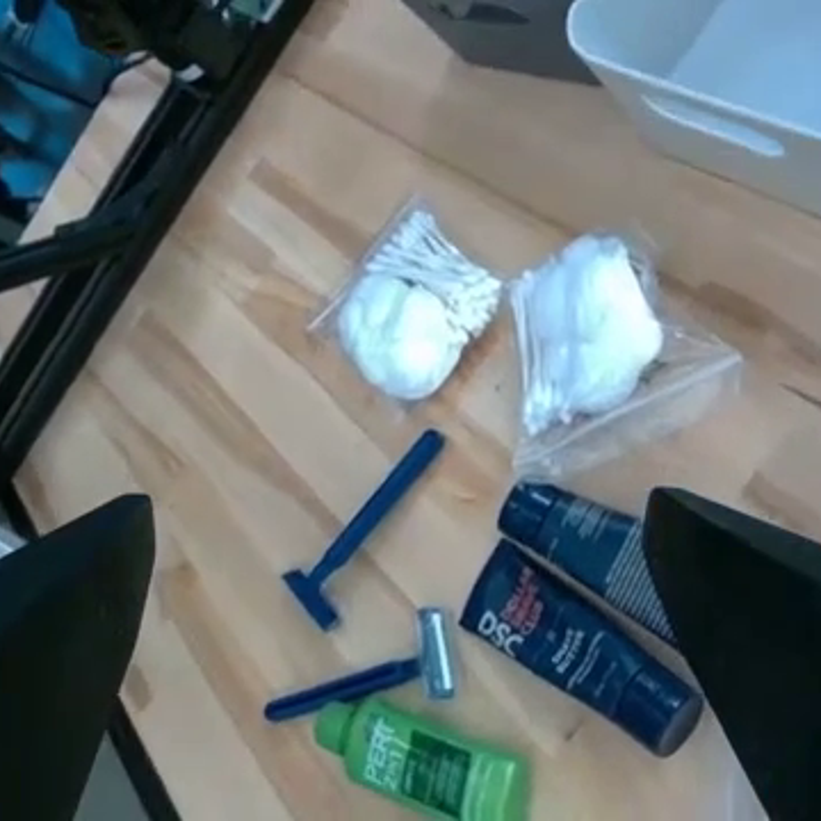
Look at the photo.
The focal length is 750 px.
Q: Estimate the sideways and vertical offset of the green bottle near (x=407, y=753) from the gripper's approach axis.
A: right 0.6in and down 7.5in
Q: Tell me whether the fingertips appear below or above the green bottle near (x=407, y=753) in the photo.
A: above
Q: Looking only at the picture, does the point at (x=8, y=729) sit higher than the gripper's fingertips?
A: no
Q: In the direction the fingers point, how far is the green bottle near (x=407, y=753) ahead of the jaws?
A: around 5.8in
